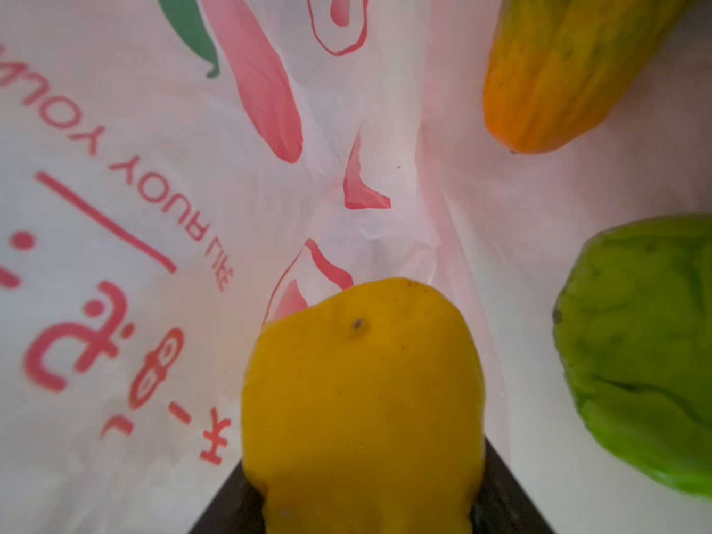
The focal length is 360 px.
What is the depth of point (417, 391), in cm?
7.6
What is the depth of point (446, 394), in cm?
7.7
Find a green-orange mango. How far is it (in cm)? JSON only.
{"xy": [588, 31], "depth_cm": 8.7}
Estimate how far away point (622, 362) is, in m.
0.084
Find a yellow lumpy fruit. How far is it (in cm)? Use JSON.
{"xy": [362, 380], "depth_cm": 7.6}
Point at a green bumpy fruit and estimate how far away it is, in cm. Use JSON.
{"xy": [700, 363], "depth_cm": 7.1}
